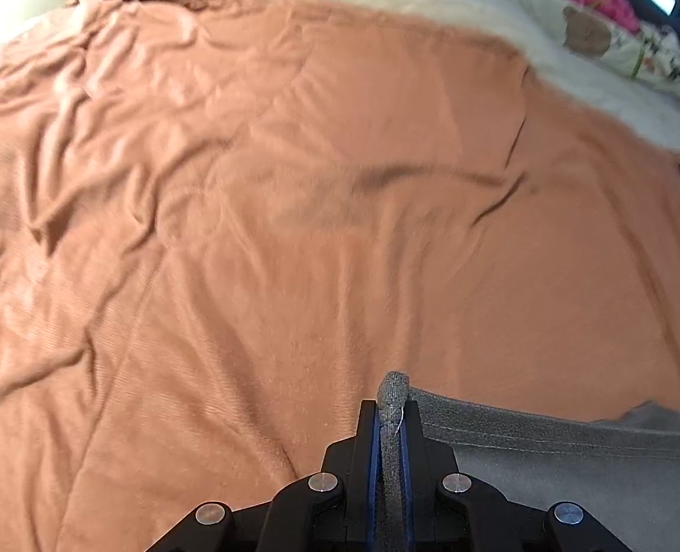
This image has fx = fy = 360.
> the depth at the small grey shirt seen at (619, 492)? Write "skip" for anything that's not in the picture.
13.5 cm
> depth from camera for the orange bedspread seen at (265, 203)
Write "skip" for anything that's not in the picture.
26.2 cm
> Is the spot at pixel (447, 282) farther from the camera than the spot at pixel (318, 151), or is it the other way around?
the spot at pixel (318, 151)
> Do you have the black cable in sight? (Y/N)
N
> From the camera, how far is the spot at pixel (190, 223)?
25.7 cm
